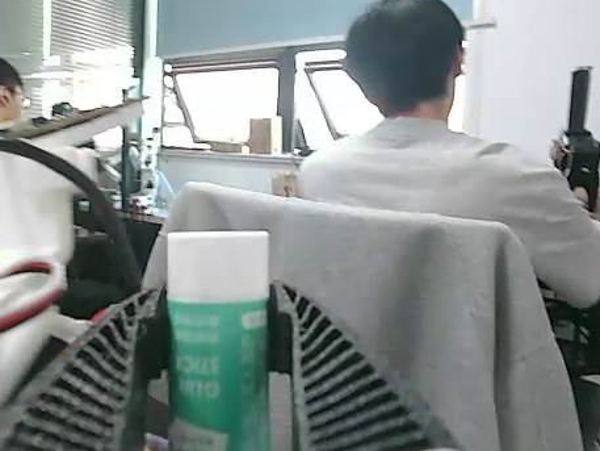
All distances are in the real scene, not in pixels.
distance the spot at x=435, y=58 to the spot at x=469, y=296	40.7 centimeters
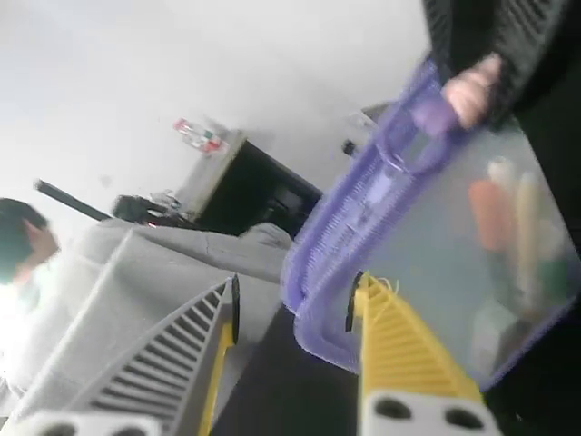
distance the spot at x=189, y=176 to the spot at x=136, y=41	54.4 centimeters
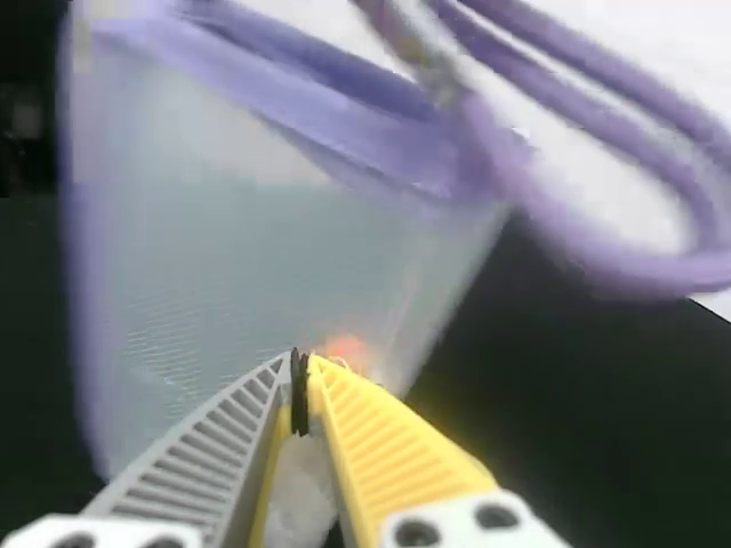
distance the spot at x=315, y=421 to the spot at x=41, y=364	23.5 centimeters
